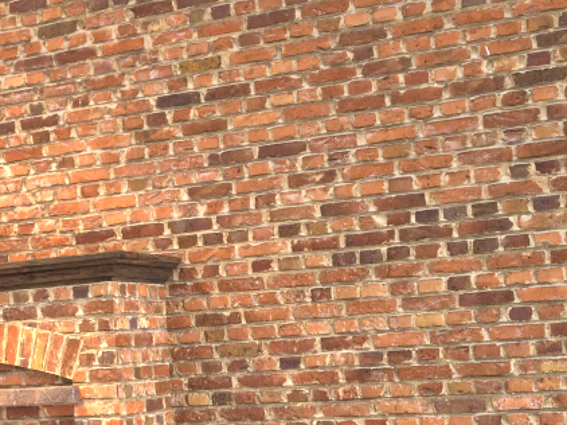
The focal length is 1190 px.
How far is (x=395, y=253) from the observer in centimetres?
545

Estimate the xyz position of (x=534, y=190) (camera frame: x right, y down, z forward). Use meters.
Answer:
(1.06, -0.08, 5.27)

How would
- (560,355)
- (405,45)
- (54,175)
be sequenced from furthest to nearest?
(54,175) → (405,45) → (560,355)

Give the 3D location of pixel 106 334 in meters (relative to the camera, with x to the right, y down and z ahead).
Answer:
(-0.79, 0.54, 5.31)

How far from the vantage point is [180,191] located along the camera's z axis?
19.2 ft

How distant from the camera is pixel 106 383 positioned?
17.3 feet

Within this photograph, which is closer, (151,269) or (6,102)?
(151,269)

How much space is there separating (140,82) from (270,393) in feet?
5.46

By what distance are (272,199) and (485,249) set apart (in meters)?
1.02

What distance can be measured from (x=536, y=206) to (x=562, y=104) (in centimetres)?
44

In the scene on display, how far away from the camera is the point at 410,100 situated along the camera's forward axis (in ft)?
18.0

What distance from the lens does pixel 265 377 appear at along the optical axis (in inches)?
221

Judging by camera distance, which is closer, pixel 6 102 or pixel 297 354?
pixel 297 354

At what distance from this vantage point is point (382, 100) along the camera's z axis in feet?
18.2

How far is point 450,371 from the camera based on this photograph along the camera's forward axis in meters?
5.31

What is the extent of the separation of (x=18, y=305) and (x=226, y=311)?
991 mm

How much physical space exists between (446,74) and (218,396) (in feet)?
5.92

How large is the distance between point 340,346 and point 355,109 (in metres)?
1.08

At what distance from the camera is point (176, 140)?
587 centimetres

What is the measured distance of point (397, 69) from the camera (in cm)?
553

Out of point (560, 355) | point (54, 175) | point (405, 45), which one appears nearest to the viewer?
point (560, 355)

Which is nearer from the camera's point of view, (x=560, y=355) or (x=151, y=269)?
(x=560, y=355)

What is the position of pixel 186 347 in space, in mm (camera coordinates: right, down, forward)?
(-472, 655, 5764)
